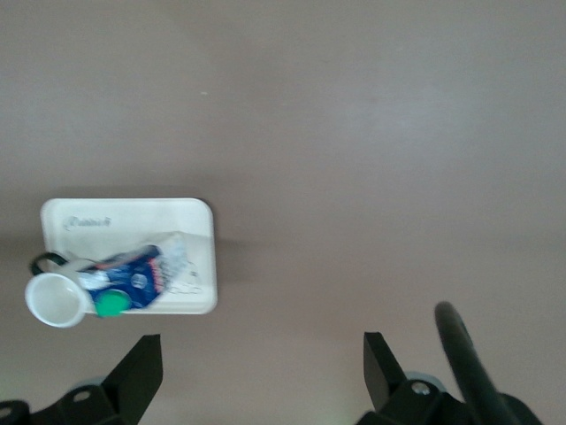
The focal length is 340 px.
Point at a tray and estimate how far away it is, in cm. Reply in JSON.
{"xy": [93, 229], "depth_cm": 62.4}
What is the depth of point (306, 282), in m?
0.636
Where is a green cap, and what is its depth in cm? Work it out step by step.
Pixel: (112, 301)
Endpoints: (112, 289), (112, 316)
Apparent span = 316 - 289 = 27 px
Actual span ≈ 3.5 cm
Depth = focal length · actual span / apparent span = 340 · 3.5 / 27 = 44.1 cm
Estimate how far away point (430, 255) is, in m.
0.617
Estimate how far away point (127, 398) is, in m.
0.117
